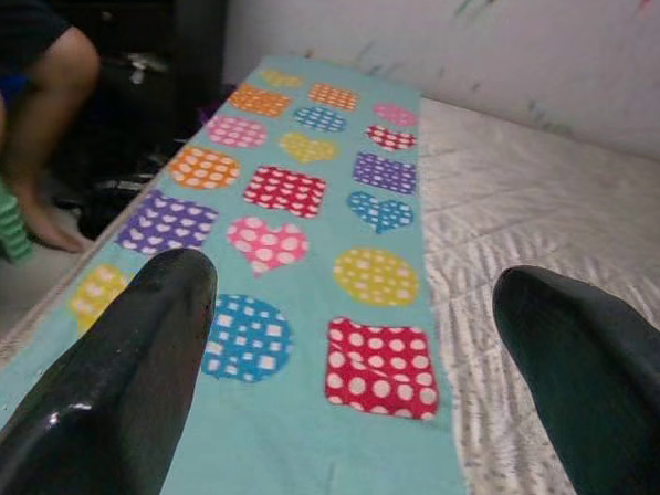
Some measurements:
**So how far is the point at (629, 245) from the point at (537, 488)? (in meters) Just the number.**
0.679

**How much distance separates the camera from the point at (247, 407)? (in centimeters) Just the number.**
47.5

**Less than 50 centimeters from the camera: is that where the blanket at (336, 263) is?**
no

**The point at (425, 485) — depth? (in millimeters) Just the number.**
450

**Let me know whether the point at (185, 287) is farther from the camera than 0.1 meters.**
no

